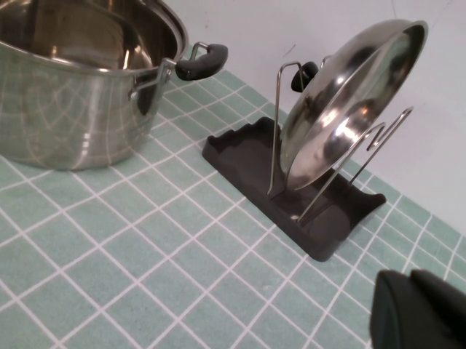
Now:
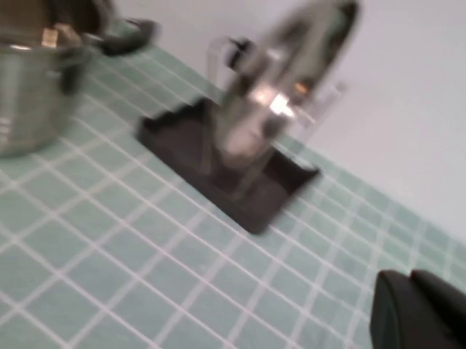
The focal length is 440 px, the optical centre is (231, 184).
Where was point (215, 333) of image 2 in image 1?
out of view
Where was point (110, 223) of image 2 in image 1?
[180, 237]
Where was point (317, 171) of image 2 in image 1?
[382, 199]
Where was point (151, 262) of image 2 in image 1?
[217, 279]
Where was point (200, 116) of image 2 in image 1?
[261, 136]
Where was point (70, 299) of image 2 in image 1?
[144, 309]
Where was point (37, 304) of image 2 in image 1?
[115, 310]
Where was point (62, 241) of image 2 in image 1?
[138, 251]
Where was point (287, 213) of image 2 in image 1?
[348, 239]
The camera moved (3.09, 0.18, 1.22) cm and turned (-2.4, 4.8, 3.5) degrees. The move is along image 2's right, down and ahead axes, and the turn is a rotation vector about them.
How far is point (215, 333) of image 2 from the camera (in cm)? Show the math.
Same point in image 1: out of view, so can't triangulate
Depth ≈ 38.0 cm
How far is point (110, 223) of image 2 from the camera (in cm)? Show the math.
Same point in image 1: (180, 237)
Lens distortion: small
Without the rotation = (180, 237) rotated by (2.4, -4.8, -3.5) degrees = (145, 223)
Disparity in x = 145 - 110 = 35 px
Pixels from centre = 145 - 231 = -86 px
Depth = (focal length · move right - pixels from centre · move ahead) / disparity = (440 · 3.09 - (-86) · 1.22) / 35 = (1359.6 - (-104.92)) / 35 = 1464.52 / 35 = 41.8 cm
